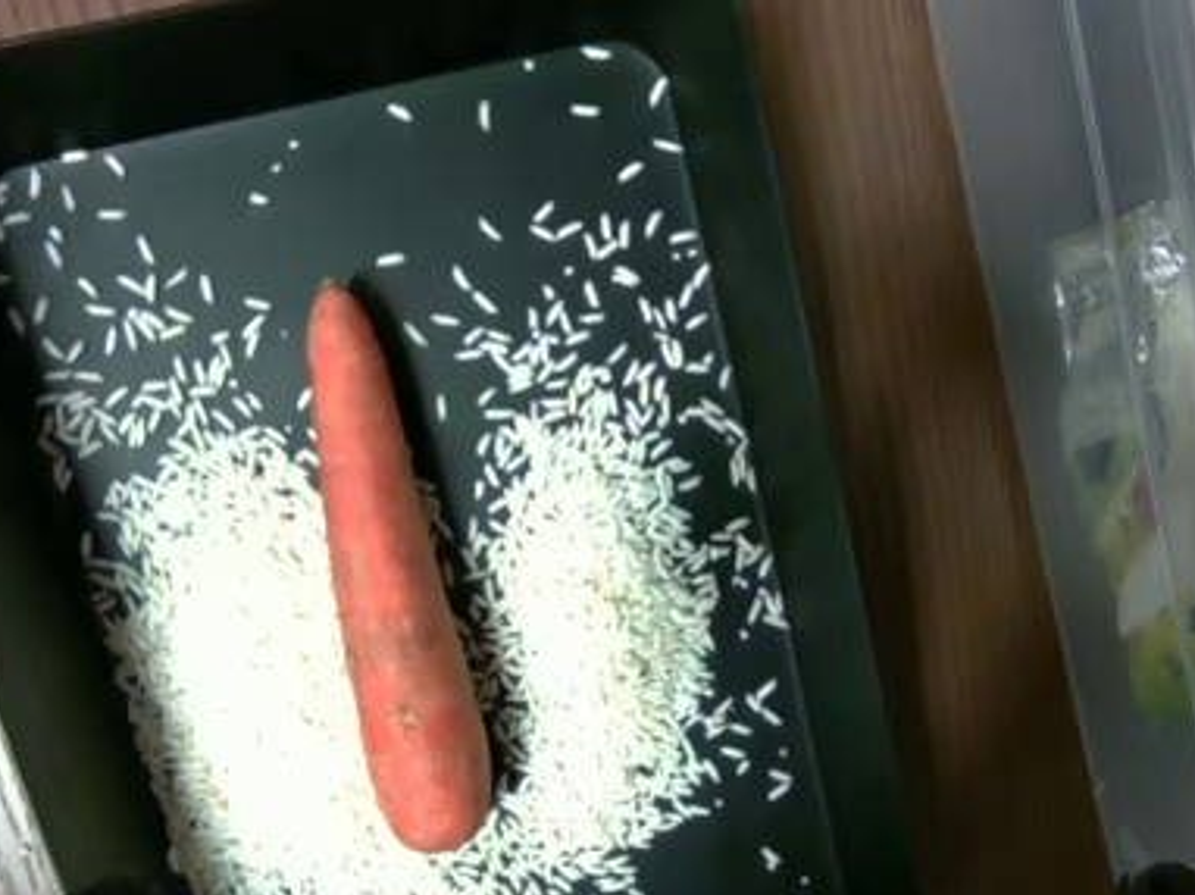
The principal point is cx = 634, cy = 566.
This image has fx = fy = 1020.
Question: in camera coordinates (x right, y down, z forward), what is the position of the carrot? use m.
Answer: (-0.054, 0.019, 0.239)

